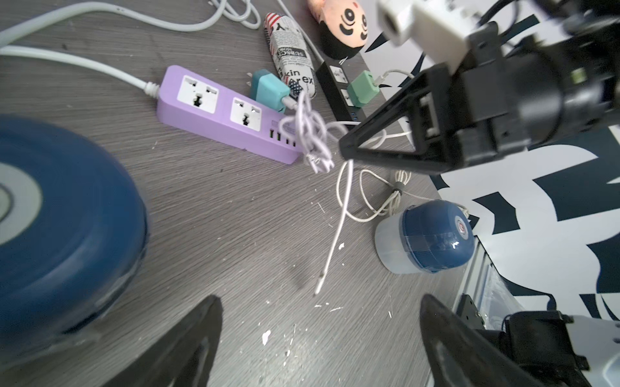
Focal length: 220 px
Operator: The purple power strip: how wide? No need to be exact.
Robot: I'd say 2 inches.
